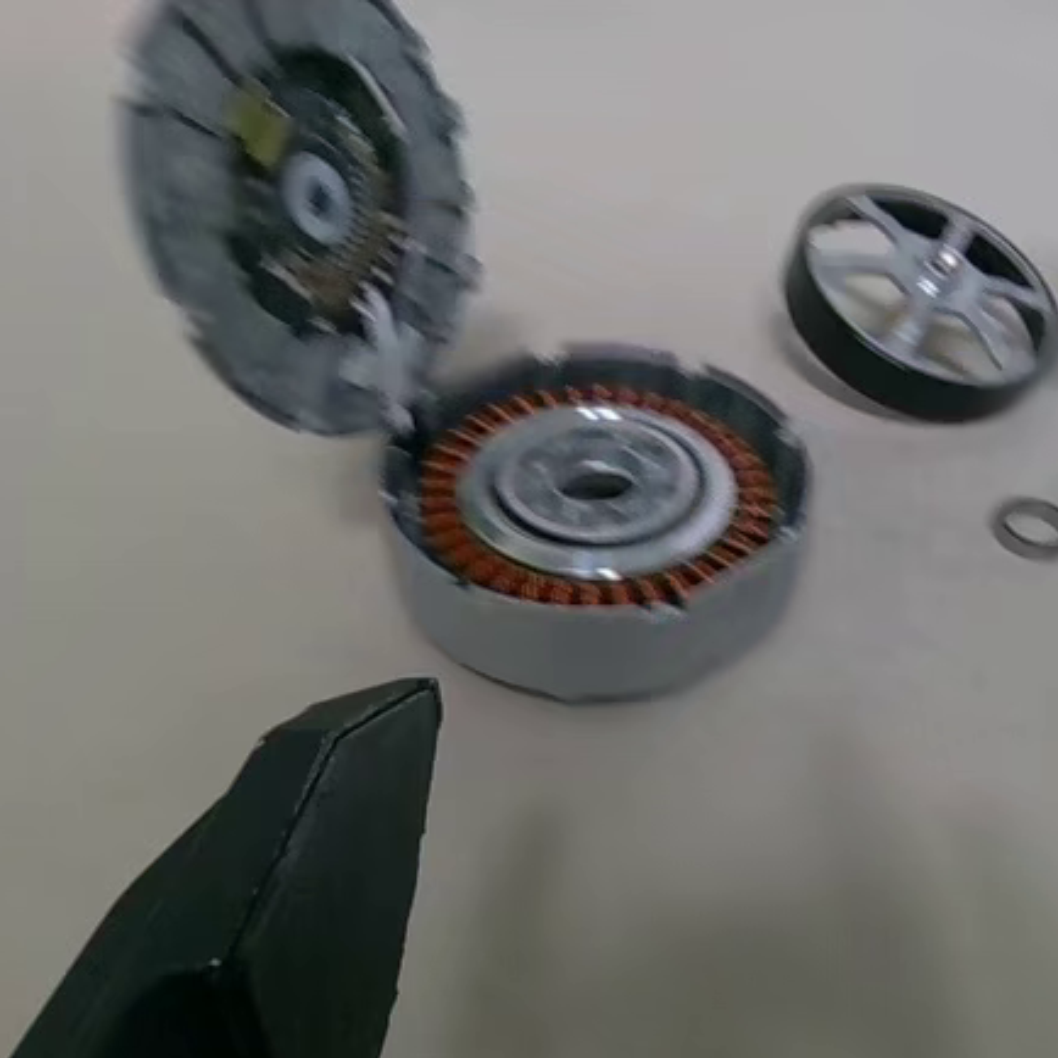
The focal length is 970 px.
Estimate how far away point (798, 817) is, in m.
0.151
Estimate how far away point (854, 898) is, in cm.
14.1
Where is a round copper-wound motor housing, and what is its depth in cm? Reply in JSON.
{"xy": [598, 500], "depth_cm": 16.7}
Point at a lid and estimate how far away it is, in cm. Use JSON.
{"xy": [301, 201], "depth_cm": 14.6}
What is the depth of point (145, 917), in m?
0.063
